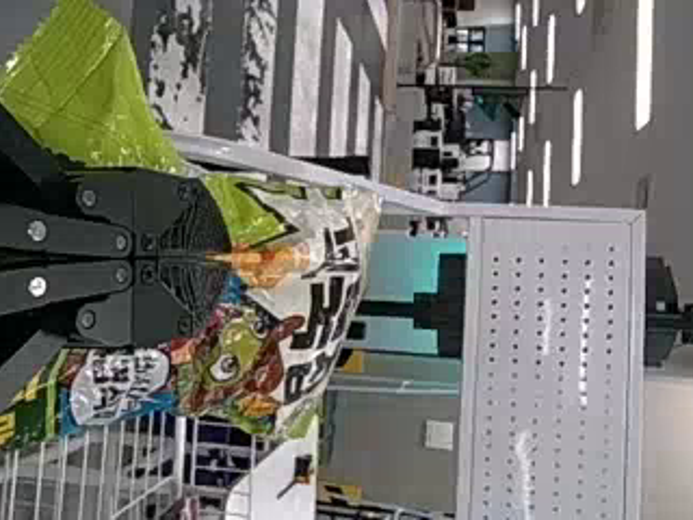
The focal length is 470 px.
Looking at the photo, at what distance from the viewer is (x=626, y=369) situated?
497 millimetres

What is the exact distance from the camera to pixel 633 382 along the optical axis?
494mm

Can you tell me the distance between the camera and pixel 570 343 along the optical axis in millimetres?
507

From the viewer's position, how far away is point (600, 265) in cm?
50.0

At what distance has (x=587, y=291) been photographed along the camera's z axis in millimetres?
503

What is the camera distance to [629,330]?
495 millimetres

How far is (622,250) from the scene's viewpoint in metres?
0.496

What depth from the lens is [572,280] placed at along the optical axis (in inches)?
19.89

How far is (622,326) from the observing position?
497 mm
